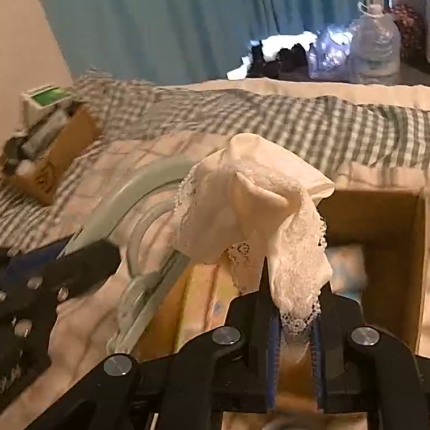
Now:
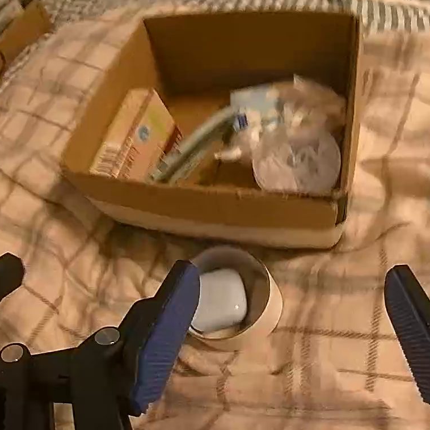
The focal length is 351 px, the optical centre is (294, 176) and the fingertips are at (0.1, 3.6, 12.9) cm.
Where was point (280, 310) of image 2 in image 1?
out of view
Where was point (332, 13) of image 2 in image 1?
[396, 181]
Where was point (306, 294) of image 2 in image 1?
out of view
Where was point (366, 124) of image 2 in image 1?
[427, 287]
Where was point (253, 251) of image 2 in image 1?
[319, 419]
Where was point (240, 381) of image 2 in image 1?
out of view
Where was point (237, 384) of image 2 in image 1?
out of view
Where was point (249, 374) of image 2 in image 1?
out of view
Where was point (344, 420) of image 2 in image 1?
out of view
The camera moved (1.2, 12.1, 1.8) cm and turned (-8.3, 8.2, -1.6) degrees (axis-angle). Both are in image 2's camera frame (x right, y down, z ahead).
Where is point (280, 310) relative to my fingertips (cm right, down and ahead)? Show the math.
Match in image 1: out of view, so can't triangulate
Estimated depth ~ 25.5 cm
Right of the camera ~ -1.1 cm
Down from the camera ~ 10.2 cm
Offset = (right, down, depth) - fingertips = (-1.1, 10.2, 25.5) - (0.1, 3.6, 12.9) = (-1.2, 6.6, 12.6) cm
Would the fingertips close on that exact spot? no
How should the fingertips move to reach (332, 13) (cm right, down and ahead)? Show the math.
Match in image 1: (396, 181)
Lens distortion: too large to triangulate
Estimated depth ~ 29.4 cm
Right of the camera ~ 3.5 cm
Down from the camera ~ -14.9 cm
Offset = (right, down, depth) - fingertips = (3.5, -14.9, 29.4) - (0.1, 3.6, 12.9) = (3.4, -18.5, 16.5) cm
Would the fingertips close on that exact spot? no
